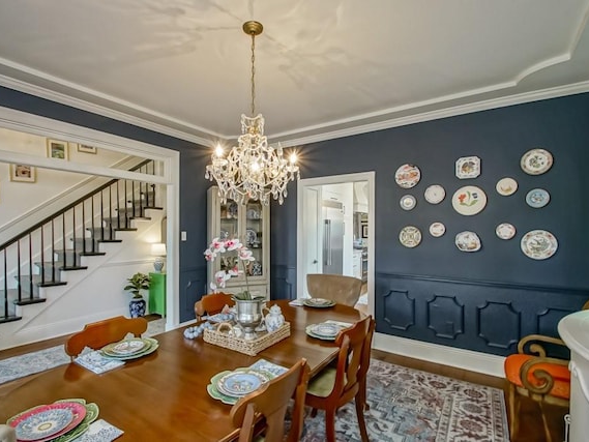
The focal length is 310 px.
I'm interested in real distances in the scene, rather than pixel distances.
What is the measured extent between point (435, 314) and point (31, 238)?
5415 millimetres

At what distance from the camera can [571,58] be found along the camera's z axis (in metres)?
2.28

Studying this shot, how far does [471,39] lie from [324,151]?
2.18m

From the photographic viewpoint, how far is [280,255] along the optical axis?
452cm

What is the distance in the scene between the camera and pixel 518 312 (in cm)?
293

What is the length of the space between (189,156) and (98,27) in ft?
7.29

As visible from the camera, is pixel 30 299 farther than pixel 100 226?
No

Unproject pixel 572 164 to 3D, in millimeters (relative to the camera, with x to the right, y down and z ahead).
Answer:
(2444, -501, 2751)

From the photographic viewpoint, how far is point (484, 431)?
217 cm

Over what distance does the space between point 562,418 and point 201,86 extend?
3.60m

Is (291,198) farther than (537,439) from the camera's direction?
Yes

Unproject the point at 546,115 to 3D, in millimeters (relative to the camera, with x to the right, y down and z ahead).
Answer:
(2290, -964, 2849)

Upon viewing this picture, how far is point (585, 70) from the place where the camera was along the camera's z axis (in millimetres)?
2468

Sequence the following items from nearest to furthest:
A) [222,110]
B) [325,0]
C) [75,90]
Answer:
[325,0] < [75,90] < [222,110]

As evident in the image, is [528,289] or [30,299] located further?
[30,299]

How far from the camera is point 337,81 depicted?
2.70m

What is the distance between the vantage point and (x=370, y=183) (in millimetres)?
3752

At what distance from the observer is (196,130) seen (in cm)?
392

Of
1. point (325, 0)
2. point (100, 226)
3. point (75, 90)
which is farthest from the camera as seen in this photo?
point (100, 226)

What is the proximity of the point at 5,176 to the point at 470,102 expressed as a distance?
5.85 meters

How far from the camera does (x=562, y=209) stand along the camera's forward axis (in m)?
2.79

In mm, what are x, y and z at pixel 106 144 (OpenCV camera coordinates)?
(-2001, -813, 3188)

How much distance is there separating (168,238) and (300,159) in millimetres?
2067
